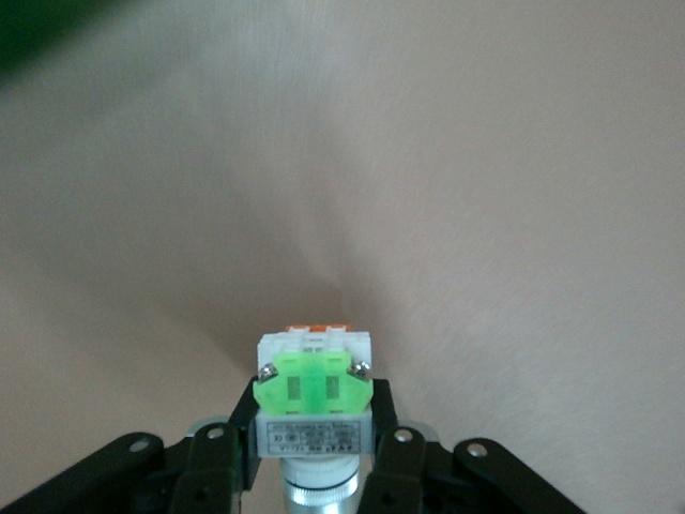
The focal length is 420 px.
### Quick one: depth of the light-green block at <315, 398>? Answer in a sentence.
It's about 0.12 metres away.

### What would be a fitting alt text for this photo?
A black gripper holds a small white and bright green component above a plain pale surface.

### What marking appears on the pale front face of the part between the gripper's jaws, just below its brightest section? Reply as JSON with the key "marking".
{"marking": "small dark printing inside a rectangular outline"}

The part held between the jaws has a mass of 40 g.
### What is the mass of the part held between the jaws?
The held part has a mass of 40 g.

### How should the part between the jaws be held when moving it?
Gently but firmly, by its sides

